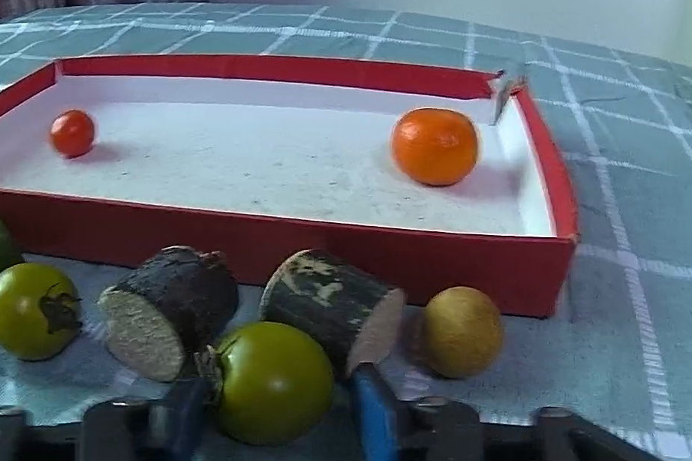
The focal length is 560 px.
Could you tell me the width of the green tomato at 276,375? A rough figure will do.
Approximately 3 cm.
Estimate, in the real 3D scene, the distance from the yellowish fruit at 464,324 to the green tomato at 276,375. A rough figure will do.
Roughly 6 cm.
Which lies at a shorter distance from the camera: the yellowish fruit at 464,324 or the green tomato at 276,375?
The green tomato is the nearer one.
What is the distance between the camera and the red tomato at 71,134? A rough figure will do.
Close to 30 cm.
